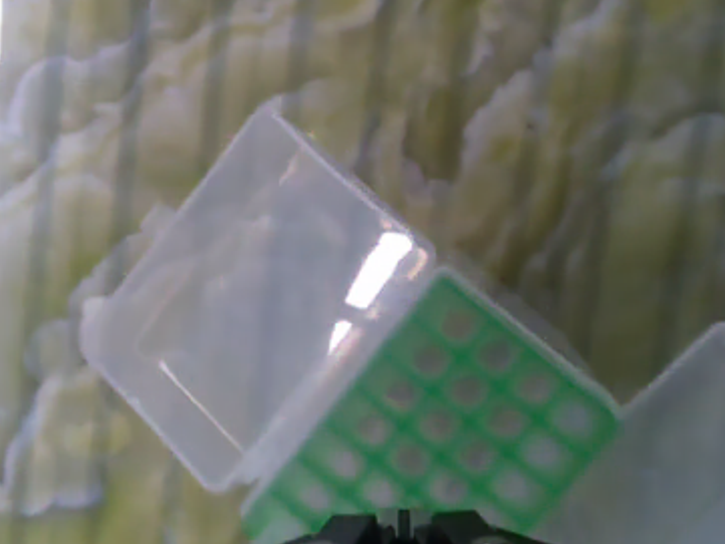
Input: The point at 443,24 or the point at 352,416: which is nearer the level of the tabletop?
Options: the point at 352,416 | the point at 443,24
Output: the point at 443,24
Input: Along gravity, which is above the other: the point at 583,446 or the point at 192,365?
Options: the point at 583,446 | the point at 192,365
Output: the point at 583,446
